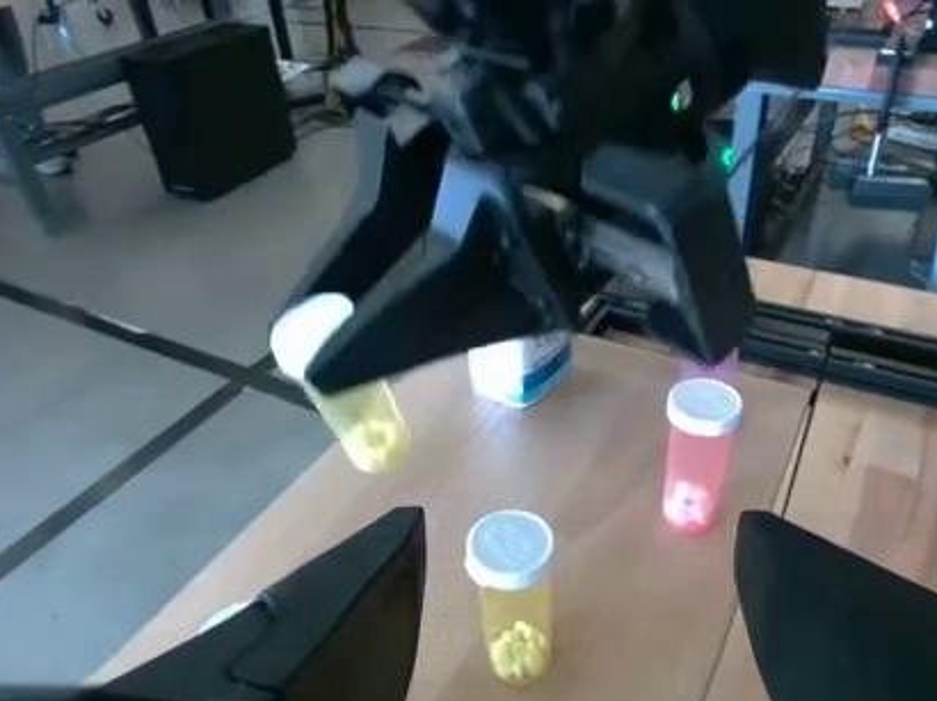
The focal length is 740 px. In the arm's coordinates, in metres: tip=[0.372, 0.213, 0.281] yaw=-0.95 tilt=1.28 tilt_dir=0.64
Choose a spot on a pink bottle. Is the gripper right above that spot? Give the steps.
Pink bottle: at (700, 455)
Going straight down, the gripper lands: below the image
Gap right in the image ~ 0.048 m
Gap up in the image ~ 0.137 m
Image right, in the arm's axes = (cos(yaw), sin(yaw)) = (cos(-0.95), sin(-0.95)) = (0.582, -0.813)
Image up, in the arm's axes = (-sin(yaw), cos(yaw)) = (0.813, 0.582)
Move = gap right * image right + gap up * image up = 0.048 * (0.582, -0.813) + 0.137 * (0.813, 0.582) = (0.139, 0.041) m
Target = tip + move = (0.372, 0.213) + (0.139, 0.041) = (0.511, 0.254) m
Length of the move = sqrt(0.139**2 + 0.041**2) = 0.145 m
Lined up (within 0.02 m)? 0.145 >= 0.02, so no
